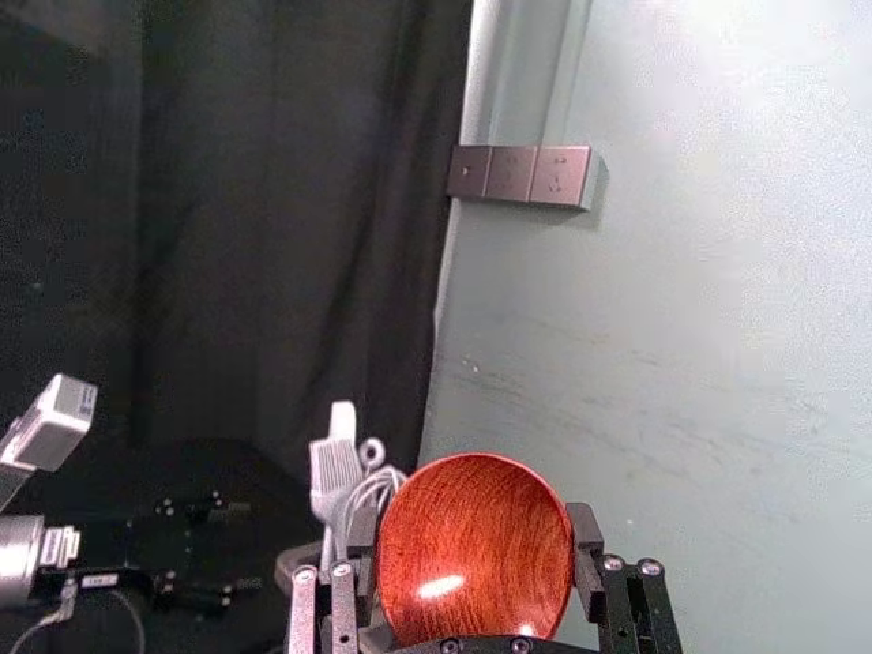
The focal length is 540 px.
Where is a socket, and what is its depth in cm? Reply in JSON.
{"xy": [510, 180], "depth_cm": 85.3}
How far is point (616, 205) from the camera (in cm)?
77.9
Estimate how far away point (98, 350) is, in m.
0.735
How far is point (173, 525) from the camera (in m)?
0.429
